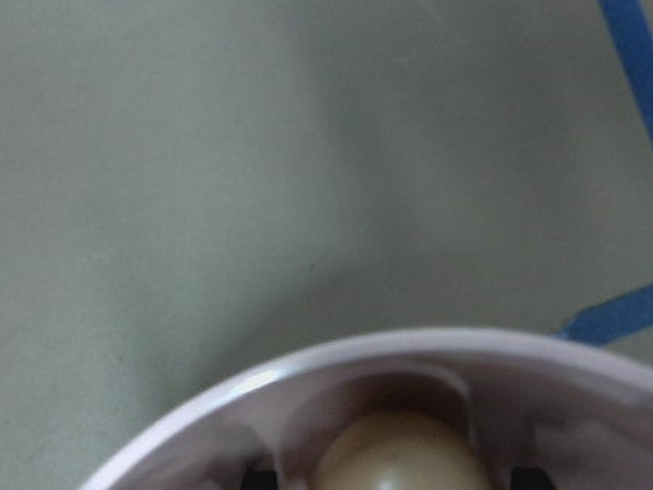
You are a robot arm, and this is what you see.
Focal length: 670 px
**Let me know the depth of the spot at pixel <411, 2>. A rough figure will do.**
17 cm.

**Guess how far the spot at pixel <600, 204> is from the lens. A rough figure will do.**
17 cm.

**What's the z-distance of the spot at pixel <195, 487> from the camera? A rough figure will do.**
16 cm.

**In this image, is the spot at pixel <578, 106> over 30 cm away from the camera? Reply YES or NO.**
NO.

**How far away from the viewer does the spot at pixel <273, 31> sit? A rough figure will do.**
17 cm.

**Estimate the real-world distance between the spot at pixel <273, 31> and the spot at pixel <600, 204>. A rough figure will do.**
9 cm.

**11 cm: is the spot at pixel <97, 205> farther than that from the camera? Reply YES or NO.**
YES.

**Tell me the distance from the viewpoint to the spot at pixel <601, 130>. A rough figure will do.**
17 cm.

